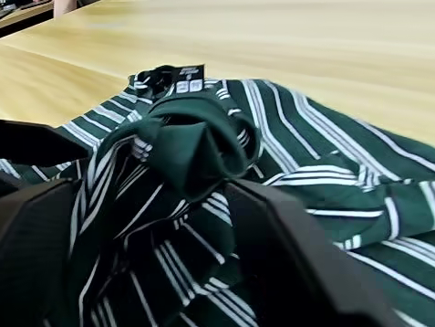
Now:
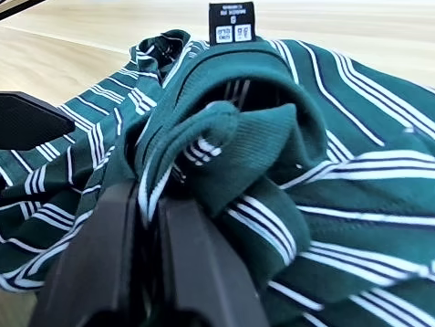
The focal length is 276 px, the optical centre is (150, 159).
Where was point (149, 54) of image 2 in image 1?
[145, 83]
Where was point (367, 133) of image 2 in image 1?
[311, 152]
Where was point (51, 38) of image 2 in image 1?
[53, 60]
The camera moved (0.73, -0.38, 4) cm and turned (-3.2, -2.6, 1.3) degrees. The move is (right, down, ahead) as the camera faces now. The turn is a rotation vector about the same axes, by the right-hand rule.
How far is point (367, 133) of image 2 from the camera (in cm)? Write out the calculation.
Same point in image 1: (311, 152)
Lens distortion: small
Without the rotation = (311, 152) rotated by (3.2, 2.6, -1.3) degrees = (328, 132)
Parallax in x = 328 - 367 = -39 px
Pixels from centre = 328 - 150 = 178 px
Depth = (focal length * move right - pixels from centre * move ahead) / parallax = (276 * 0.73 - 178 * 4) / (-39) = (201.48 - 712) / (-39) = -510.52 / (-39) = 13.1 cm
